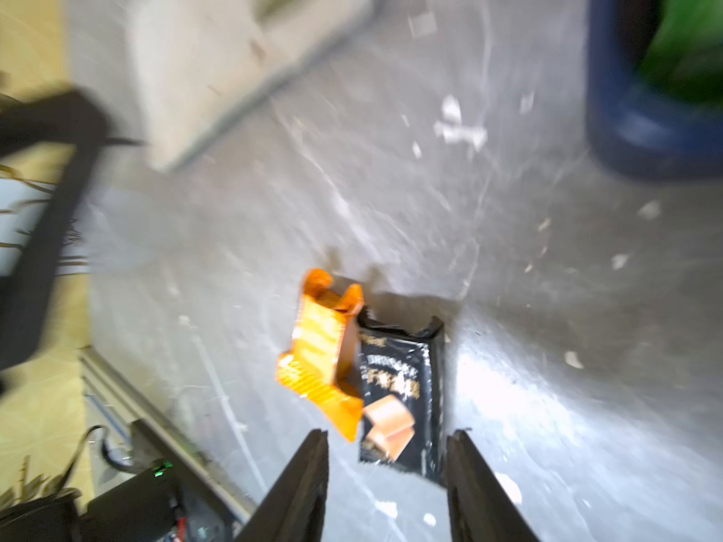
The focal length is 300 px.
the surface at (545, 82) distance from viewpoint = 0.11m
nearest to cam (the orange packet near (319, 357)|the black packet near (400, 375)) = the black packet
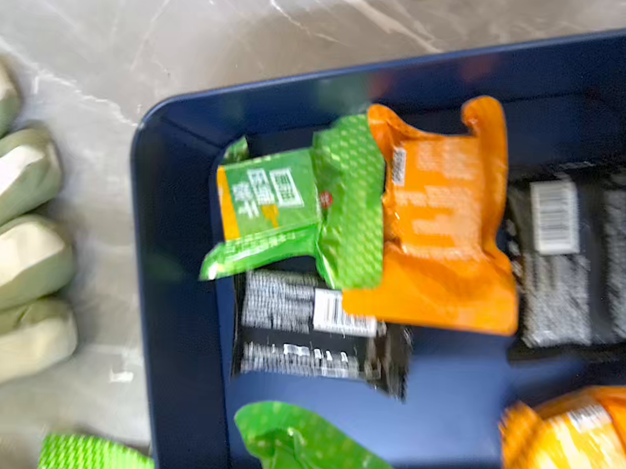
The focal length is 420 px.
the flat green packet near (290, 204) distance from viewpoint = 0.18m
nearest to cam (the surface at (235, 264)|the surface at (111, 387)) = the surface at (235, 264)
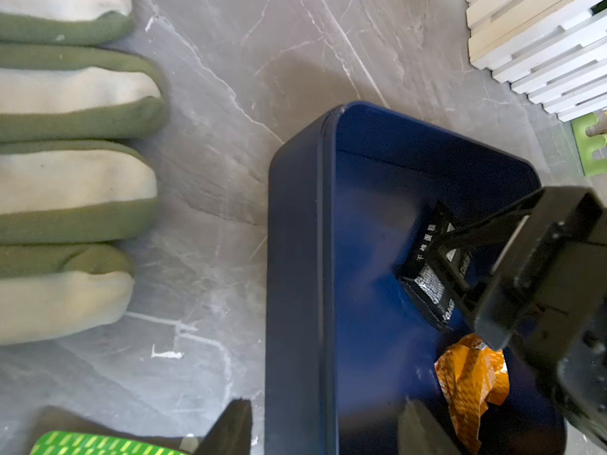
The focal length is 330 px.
the surface at (404, 212) distance from viewpoint = 0.24m
nearest to cam (the surface at (203, 243)|the surface at (90, 343)) = the surface at (90, 343)
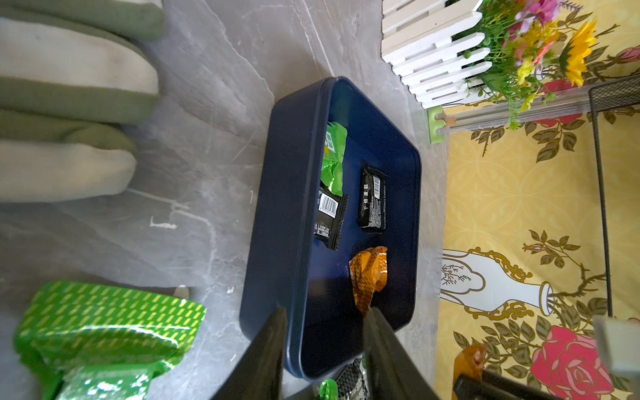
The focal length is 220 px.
the surface at (113, 119) distance from viewpoint = 0.10m
nearest to cam (the surface at (420, 324)|the surface at (344, 190)) = the surface at (344, 190)
